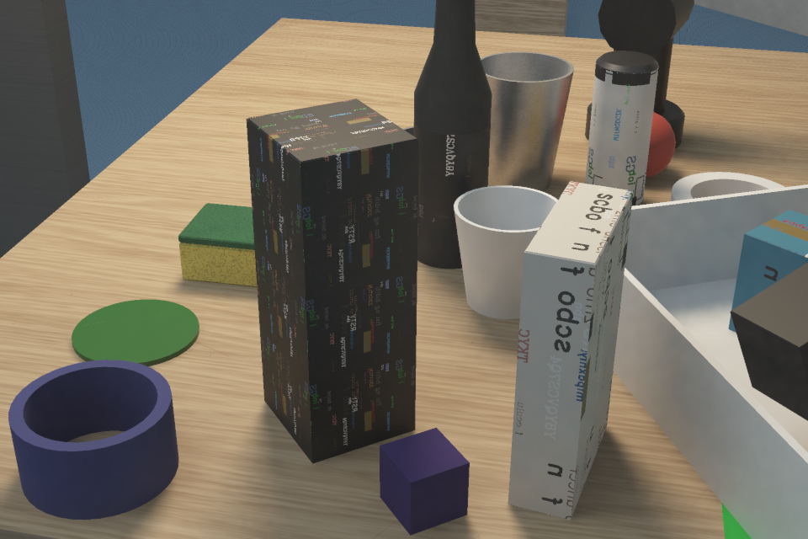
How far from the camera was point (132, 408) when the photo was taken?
2.264ft

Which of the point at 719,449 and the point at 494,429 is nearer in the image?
the point at 719,449

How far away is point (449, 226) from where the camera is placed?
0.88m

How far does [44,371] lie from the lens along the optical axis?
76.0cm

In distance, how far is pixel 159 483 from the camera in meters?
0.65

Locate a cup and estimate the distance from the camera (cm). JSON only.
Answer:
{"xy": [497, 248], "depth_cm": 78.9}

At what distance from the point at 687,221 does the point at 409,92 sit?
513 mm

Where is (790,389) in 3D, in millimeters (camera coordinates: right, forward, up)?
(215, 616, -67)

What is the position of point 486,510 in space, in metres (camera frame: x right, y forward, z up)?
(0.047, 0.636, -0.138)

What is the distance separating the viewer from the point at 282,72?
1338mm

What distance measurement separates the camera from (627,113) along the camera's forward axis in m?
0.95

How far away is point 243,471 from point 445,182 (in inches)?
11.78

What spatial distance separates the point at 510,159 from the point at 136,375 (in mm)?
449

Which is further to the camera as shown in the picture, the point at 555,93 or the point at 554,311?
the point at 555,93

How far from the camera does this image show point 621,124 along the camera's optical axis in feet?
3.12

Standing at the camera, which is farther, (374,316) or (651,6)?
(651,6)

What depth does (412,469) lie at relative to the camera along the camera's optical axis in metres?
0.61

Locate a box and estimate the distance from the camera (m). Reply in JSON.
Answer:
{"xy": [336, 273], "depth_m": 0.621}

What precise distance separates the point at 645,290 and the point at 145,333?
0.35m
